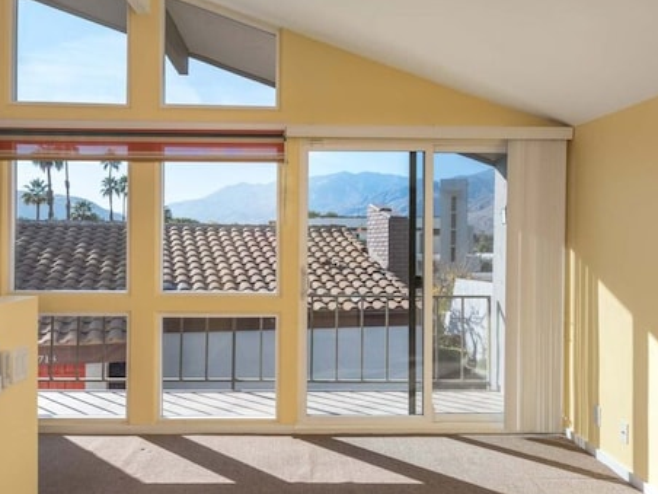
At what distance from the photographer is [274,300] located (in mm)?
3924

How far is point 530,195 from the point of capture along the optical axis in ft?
12.6

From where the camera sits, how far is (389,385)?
403 centimetres

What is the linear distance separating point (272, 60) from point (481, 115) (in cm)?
145

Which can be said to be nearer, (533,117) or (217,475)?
(217,475)

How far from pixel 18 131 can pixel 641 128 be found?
3.73 metres

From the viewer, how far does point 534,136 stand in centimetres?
379

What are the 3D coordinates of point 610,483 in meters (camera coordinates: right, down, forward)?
(1.50, 1.26, 3.04)

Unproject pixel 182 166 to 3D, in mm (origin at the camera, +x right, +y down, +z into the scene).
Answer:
(-991, -541, 3967)

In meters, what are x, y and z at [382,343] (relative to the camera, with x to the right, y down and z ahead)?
(0.37, 0.67, 4.05)

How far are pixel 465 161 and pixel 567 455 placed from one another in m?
1.99

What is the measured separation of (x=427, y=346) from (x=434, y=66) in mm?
1816

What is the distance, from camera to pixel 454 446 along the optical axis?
362cm

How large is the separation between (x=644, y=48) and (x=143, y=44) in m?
3.01

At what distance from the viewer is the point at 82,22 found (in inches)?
157

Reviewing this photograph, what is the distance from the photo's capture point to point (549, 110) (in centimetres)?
366

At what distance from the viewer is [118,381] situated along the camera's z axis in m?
4.02

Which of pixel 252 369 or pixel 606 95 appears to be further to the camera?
pixel 252 369

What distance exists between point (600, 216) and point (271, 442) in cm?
246

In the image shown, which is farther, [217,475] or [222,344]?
[222,344]

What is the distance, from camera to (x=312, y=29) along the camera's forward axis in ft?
12.3
